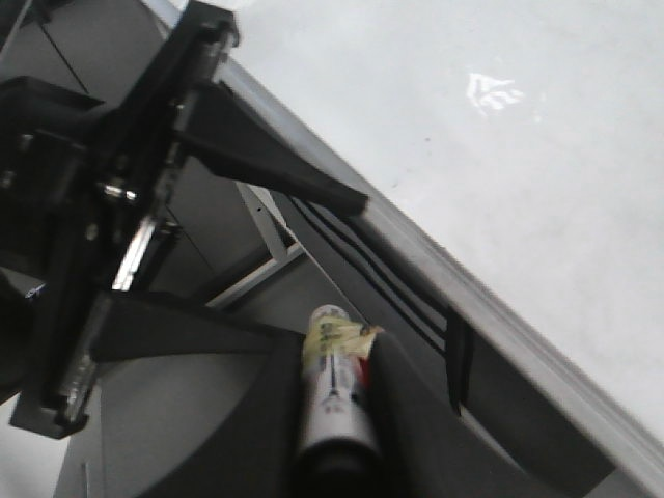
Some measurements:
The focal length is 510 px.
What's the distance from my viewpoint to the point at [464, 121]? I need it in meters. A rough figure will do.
The point at [464, 121] sits about 0.26 meters away.
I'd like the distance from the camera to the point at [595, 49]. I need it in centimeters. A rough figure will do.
Roughly 22 centimeters.
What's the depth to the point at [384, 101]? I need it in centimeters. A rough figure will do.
Depth: 30 centimeters.
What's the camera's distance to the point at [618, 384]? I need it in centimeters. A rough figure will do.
I'd estimate 22 centimeters.
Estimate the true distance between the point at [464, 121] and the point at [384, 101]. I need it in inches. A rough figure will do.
It comes to 2 inches.
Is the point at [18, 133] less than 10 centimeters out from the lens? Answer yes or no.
no
